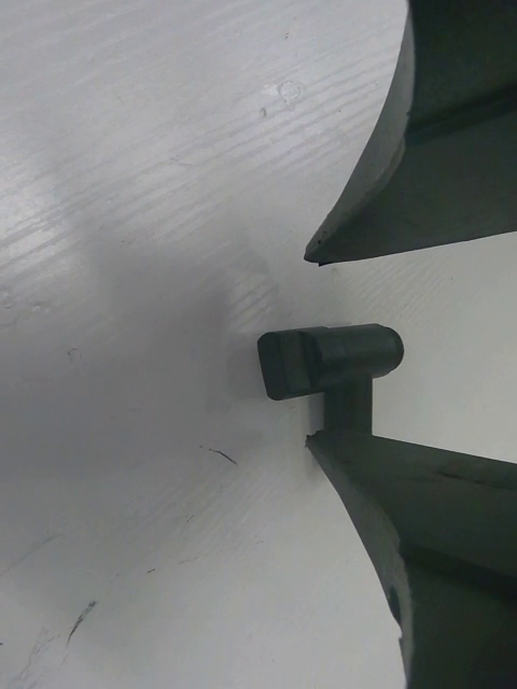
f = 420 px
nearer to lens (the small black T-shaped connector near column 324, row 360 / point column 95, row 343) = Point column 95, row 343
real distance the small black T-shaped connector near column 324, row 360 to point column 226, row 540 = 82 mm
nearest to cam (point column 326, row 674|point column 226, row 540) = Point column 226, row 540
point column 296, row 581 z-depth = 186 mm
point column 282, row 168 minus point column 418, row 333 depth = -50 mm
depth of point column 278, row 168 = 171 mm
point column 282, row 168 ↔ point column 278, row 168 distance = 2 mm
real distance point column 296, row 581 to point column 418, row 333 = 136 mm
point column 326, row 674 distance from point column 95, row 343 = 189 mm
